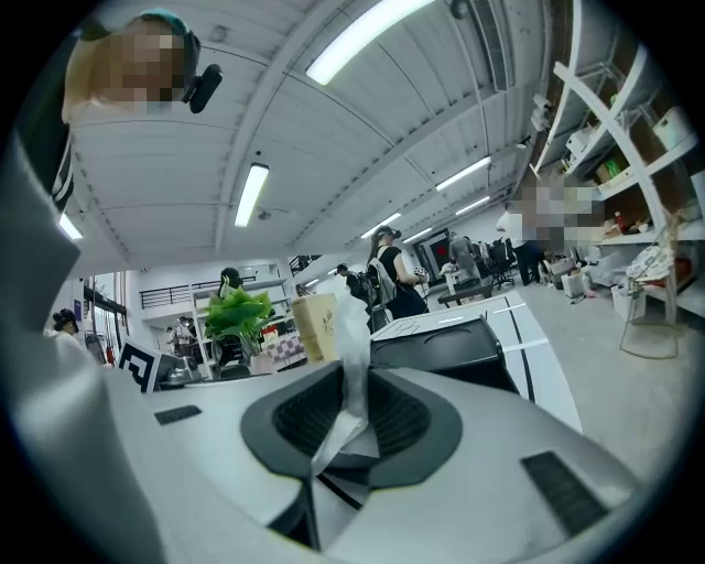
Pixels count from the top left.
The nearer to the camera, of the box at <446, 345> and pixel <353, 208>, is the box at <446, 345>.
From the viewpoint of this photo, pixel <379, 174> is 8.3 feet away.
Of pixel <294, 196> and pixel <492, 306>, the more distant from the viewpoint is pixel <294, 196>.
Pixel <426, 355> appears at a camera distance of 0.8 feet.
